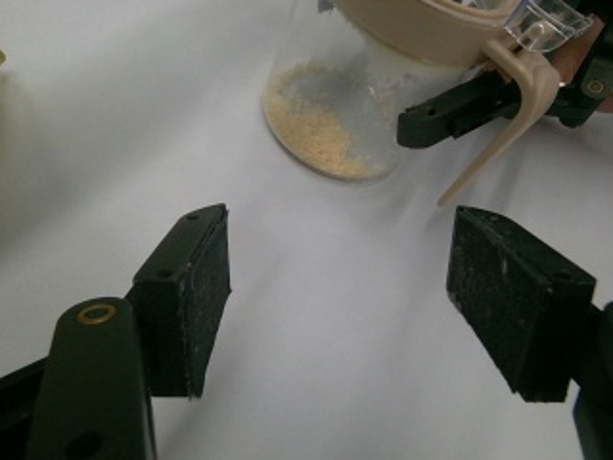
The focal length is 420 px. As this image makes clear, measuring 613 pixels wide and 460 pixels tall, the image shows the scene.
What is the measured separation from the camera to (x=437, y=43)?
0.500 ft

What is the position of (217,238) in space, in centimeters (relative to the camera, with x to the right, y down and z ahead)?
(-2.0, 0.2, 9.4)

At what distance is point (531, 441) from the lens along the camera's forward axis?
0.570 ft

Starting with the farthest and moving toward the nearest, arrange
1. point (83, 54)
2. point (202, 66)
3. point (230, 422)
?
point (202, 66) → point (83, 54) → point (230, 422)

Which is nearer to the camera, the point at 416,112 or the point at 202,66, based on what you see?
the point at 416,112

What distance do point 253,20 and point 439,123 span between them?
0.133 metres

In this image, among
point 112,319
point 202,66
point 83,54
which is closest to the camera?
point 112,319

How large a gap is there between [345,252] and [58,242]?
11.3 centimetres

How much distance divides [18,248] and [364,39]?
0.489 feet

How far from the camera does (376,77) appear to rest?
0.173 meters

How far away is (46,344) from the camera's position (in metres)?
0.130

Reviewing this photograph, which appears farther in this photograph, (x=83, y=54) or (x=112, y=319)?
(x=83, y=54)

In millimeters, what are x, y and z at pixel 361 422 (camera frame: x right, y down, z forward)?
(20, 71, 153)

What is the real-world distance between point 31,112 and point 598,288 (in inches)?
11.43

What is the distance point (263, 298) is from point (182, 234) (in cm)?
7.9

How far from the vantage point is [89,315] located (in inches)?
2.72

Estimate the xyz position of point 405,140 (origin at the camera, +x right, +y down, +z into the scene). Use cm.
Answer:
(3.9, -3.5, 16.5)

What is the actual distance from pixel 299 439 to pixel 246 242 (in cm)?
7.6

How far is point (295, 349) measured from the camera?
15.7 centimetres

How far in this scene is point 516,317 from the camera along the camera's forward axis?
3.12 inches

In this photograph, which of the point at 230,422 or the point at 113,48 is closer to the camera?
the point at 230,422

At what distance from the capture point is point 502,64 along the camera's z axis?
0.151m

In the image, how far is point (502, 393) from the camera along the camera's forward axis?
0.588 feet
